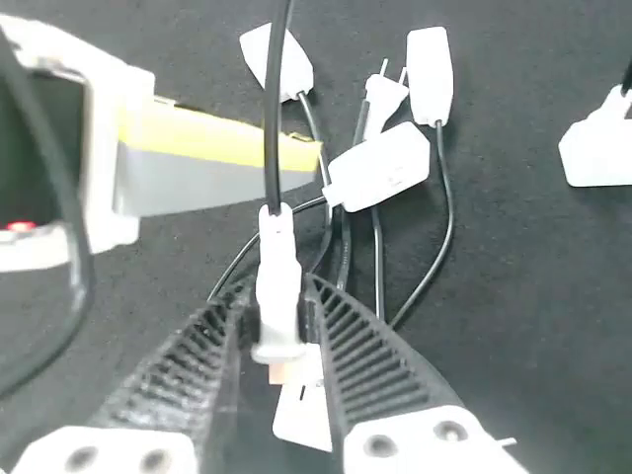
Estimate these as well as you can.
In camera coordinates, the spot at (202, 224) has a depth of 10.1 in.
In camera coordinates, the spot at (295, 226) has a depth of 9.8 in.
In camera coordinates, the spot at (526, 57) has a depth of 10.9 in.
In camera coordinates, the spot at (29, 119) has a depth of 3.6 in.
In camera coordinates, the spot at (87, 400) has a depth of 8.8 in.
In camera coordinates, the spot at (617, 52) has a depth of 10.7 in.
